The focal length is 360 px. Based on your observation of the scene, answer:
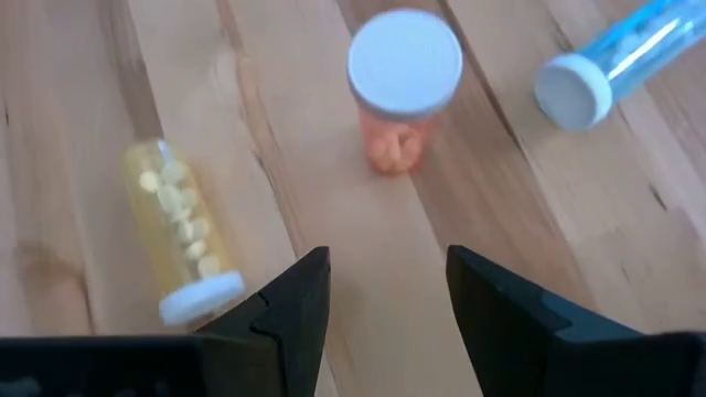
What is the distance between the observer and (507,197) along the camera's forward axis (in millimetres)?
135

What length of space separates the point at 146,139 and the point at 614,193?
0.611 ft

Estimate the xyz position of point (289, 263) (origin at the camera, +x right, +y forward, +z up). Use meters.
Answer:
(-0.027, 0.135, -0.024)

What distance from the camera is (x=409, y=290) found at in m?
0.131

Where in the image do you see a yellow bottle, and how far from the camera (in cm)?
(182,236), 13.3 cm

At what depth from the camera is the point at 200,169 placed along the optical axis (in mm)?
144

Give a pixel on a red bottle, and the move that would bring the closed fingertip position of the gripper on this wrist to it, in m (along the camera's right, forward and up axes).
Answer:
(403, 88), offset (-0.001, -0.030, 0.043)

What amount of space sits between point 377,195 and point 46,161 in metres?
0.140

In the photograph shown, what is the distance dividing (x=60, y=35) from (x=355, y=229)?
0.161 metres

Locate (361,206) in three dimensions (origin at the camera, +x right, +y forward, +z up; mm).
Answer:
(0, 138, -3)

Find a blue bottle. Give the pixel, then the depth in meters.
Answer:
(618, 60), 0.119 meters

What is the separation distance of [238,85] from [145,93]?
4.1 cm

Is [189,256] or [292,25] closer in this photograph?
[189,256]

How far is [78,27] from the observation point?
0.160m

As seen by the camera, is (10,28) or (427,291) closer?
(427,291)

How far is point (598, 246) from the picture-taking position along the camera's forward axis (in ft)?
0.425

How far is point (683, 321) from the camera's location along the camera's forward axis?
0.403 ft

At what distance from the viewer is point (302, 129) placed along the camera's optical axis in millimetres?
145

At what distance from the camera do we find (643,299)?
12.5cm

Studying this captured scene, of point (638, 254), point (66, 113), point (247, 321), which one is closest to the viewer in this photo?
point (247, 321)
